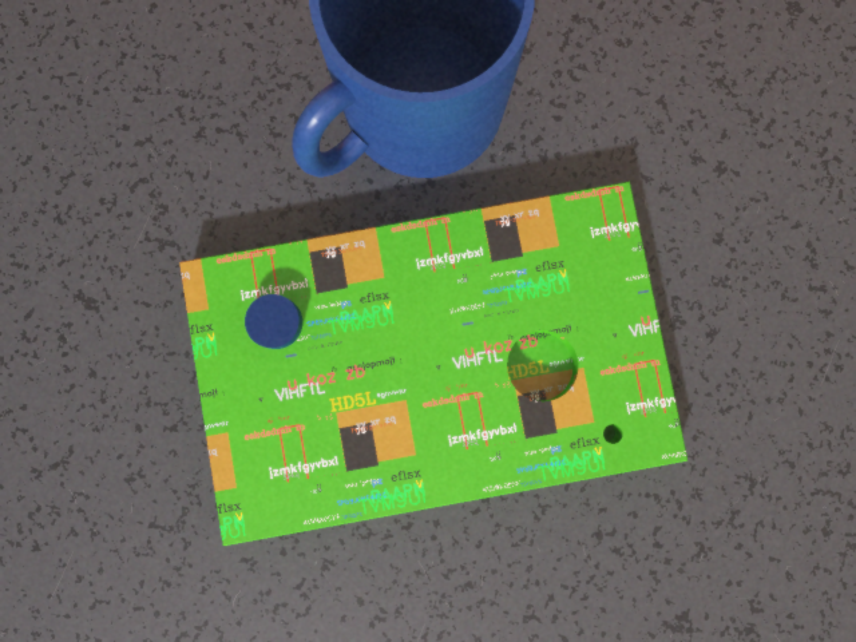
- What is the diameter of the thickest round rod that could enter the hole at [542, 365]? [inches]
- ~1.2 inches.
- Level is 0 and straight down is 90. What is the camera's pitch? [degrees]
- ~85°.
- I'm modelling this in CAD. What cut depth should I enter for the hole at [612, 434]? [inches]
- ~0.5 inches.
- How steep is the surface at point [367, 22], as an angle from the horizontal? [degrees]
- ~89°.
